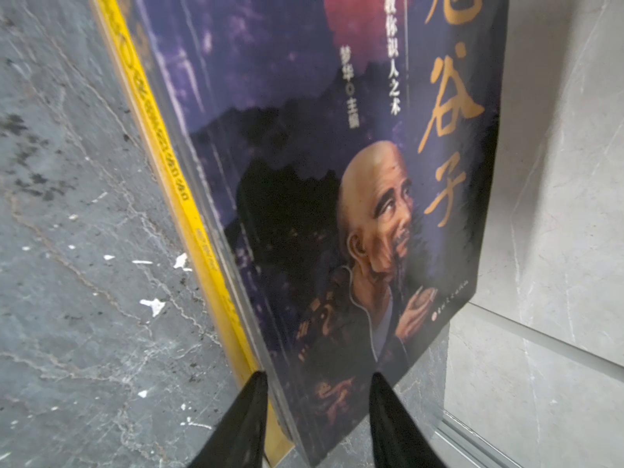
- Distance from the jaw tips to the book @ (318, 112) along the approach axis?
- About 2.3 cm.
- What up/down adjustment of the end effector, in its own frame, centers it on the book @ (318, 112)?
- Up: 8.3 cm.
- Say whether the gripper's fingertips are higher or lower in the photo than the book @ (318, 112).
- Lower.
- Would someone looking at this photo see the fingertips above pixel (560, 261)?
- No.
